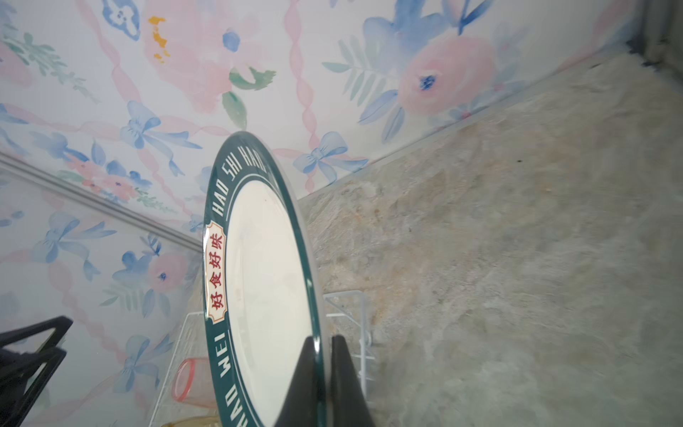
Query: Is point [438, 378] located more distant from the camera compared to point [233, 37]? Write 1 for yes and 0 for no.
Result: 0
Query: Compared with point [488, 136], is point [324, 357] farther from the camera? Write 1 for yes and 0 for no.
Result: 0
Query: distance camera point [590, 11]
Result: 13 inches
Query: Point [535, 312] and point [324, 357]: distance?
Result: 12 inches
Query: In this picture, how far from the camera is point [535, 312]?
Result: 10 inches
